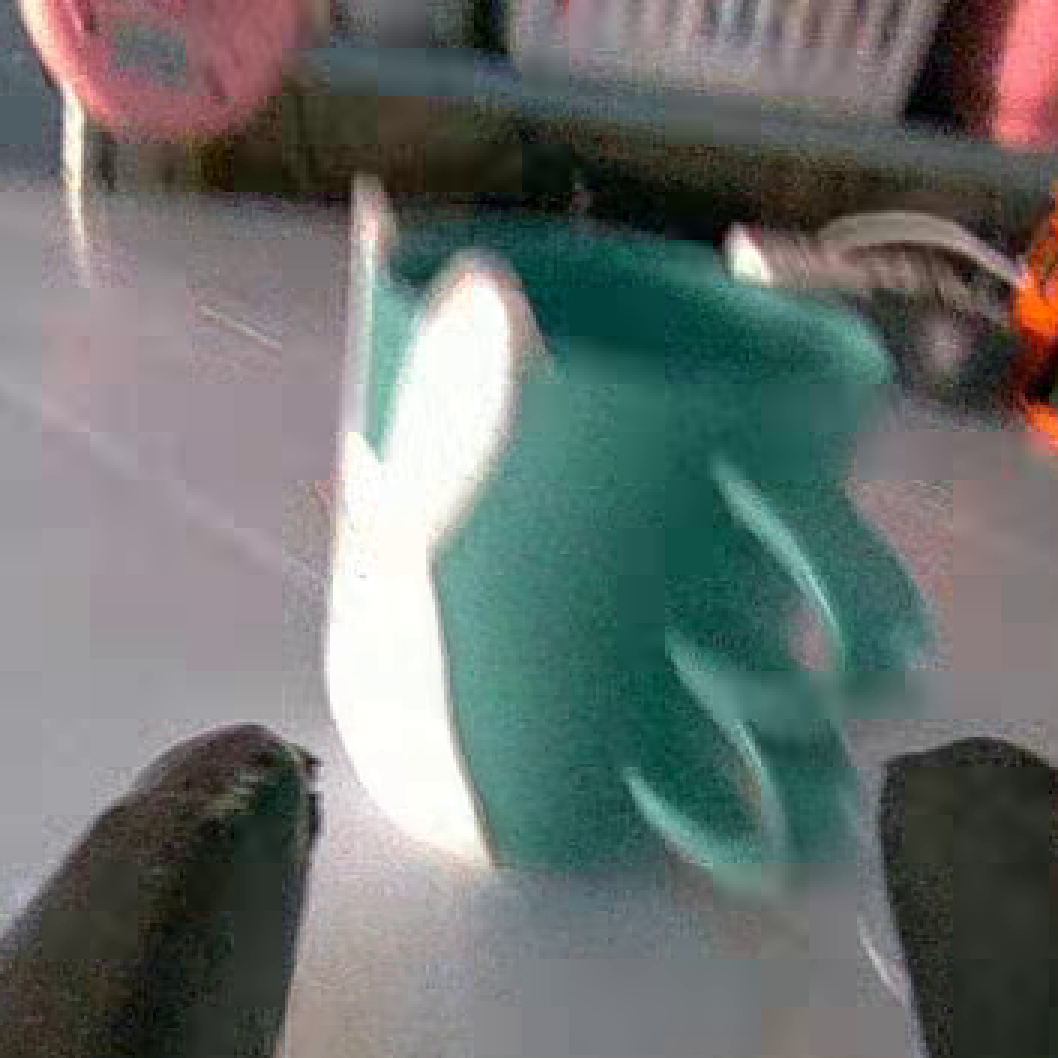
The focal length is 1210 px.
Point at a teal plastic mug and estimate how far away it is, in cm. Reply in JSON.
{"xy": [597, 517], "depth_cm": 17.1}
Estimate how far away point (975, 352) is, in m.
0.490
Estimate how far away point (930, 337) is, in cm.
49.4
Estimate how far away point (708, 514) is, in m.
0.168
